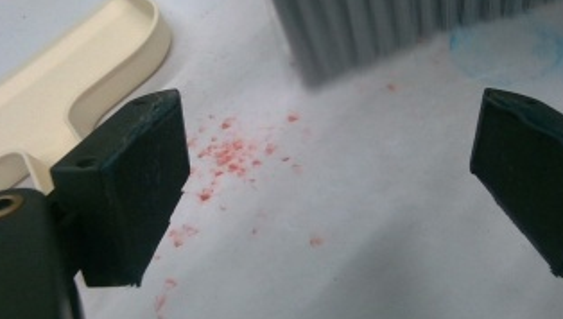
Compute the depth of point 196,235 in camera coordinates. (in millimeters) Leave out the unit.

161

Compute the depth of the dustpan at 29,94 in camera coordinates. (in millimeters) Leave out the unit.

247

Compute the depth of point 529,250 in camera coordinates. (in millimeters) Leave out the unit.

120

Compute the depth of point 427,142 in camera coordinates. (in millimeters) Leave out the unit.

150

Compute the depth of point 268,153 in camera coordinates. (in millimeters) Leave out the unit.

171

